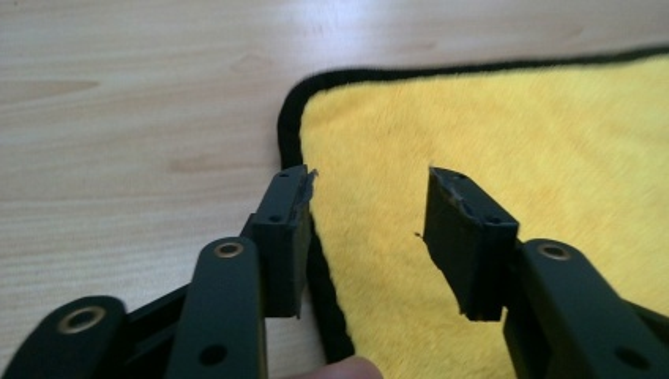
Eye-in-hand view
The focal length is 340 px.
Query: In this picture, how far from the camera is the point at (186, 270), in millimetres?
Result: 127 mm
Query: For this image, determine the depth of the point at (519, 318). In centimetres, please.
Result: 7.0 cm
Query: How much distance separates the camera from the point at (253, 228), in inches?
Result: 2.9 in
